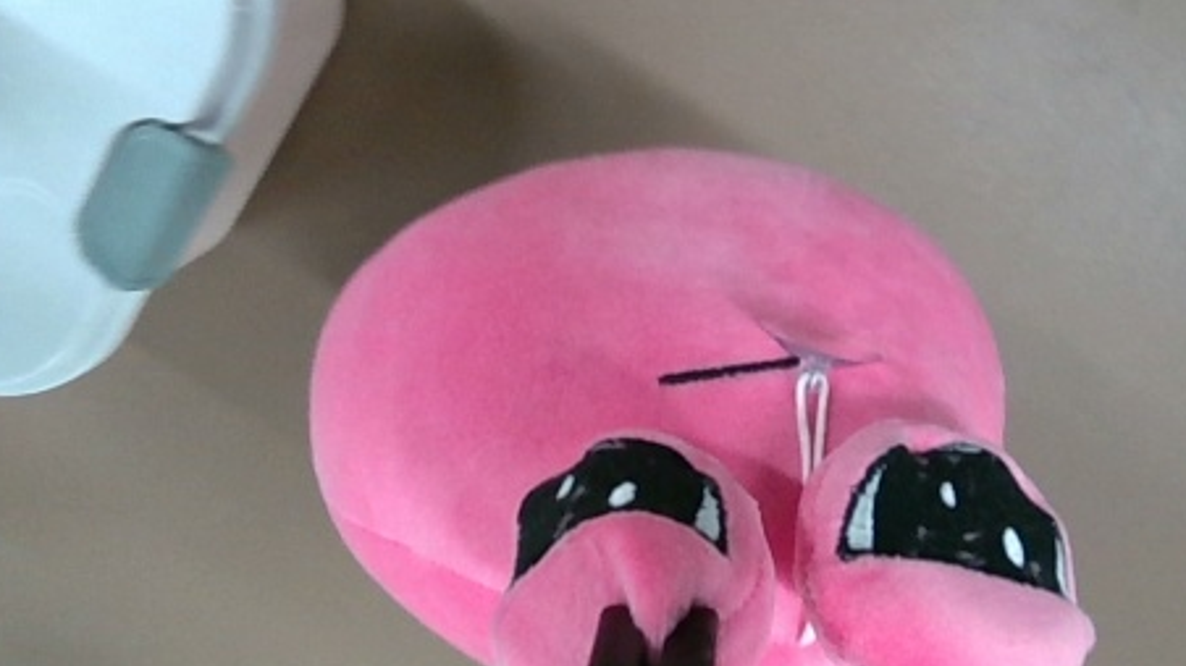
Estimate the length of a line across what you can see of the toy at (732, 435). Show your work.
Actual span ≈ 14.4 cm
Opposite edges: (314, 410), (1002, 452)
Span in pixels = √((1002 - 314)² + (452 - 410)²) = 689 px
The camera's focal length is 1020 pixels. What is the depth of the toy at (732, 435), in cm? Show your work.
Depth = focal length × actual span / span in pixels = 1020 × 14.4 / 689 = 21.3 cm
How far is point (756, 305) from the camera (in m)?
0.217
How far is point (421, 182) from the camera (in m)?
0.513
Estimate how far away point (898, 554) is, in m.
0.169
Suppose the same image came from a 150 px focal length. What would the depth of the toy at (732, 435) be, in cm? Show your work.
Depth = focal length × actual span / span in pixels = 150 × 14.4 / 689 = 3.1 cm
